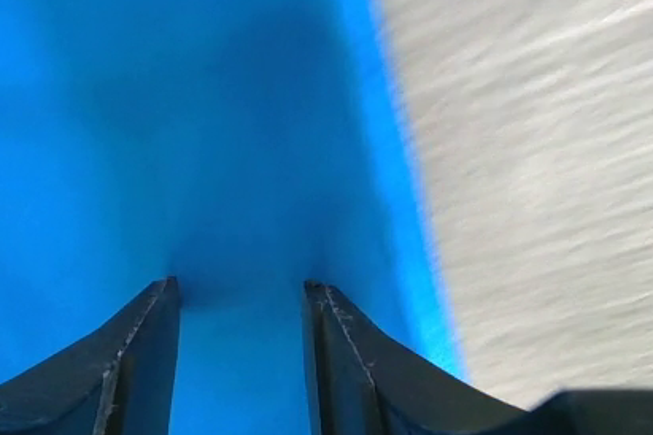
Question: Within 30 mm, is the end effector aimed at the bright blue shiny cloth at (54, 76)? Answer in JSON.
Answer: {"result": false}

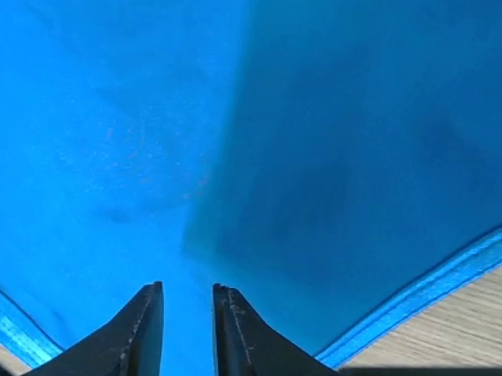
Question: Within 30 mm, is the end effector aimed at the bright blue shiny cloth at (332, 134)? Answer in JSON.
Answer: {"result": false}

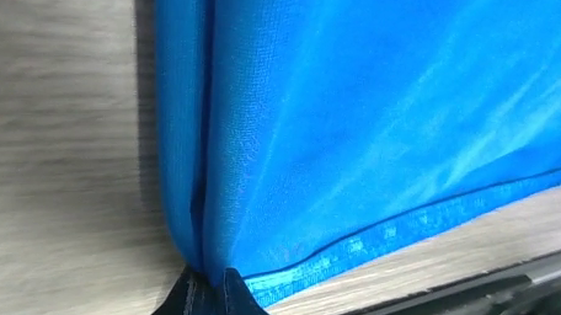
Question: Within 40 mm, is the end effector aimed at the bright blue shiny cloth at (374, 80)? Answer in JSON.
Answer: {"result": false}

